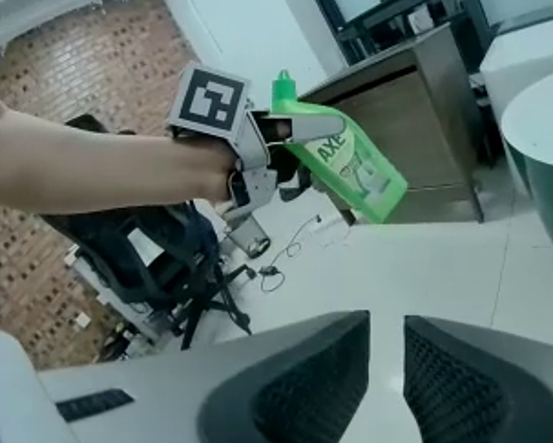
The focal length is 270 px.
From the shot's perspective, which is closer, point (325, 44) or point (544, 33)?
point (544, 33)

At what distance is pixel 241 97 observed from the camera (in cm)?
26.9

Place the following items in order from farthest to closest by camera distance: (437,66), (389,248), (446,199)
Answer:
1. (389,248)
2. (446,199)
3. (437,66)

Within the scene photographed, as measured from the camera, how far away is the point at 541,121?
1.389ft

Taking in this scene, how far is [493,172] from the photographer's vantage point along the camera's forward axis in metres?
1.003

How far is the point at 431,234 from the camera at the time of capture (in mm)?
1031

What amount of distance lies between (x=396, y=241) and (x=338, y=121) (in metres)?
0.984

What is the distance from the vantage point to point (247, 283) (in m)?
1.768

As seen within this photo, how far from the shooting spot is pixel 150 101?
2344mm

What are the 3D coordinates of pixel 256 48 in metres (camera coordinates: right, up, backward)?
(-0.228, 1.252, -1.897)

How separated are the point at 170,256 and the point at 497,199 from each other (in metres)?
1.453

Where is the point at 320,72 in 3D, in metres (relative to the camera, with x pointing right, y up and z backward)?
(0.226, 0.952, -1.622)

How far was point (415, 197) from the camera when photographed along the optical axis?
1030 millimetres

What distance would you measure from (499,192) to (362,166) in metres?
1.003

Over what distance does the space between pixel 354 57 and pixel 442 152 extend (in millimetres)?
1281

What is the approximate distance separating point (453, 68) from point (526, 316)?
92.0 cm

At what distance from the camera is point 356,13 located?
4.795 feet

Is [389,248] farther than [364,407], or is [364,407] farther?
[389,248]

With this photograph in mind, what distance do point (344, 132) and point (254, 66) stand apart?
2.052 metres

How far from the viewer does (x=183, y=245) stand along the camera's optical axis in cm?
135.8

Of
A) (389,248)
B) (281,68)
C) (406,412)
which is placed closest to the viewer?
(406,412)

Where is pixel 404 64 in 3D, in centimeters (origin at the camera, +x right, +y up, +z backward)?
(35.0, 47.3, -67.8)

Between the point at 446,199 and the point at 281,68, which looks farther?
the point at 281,68
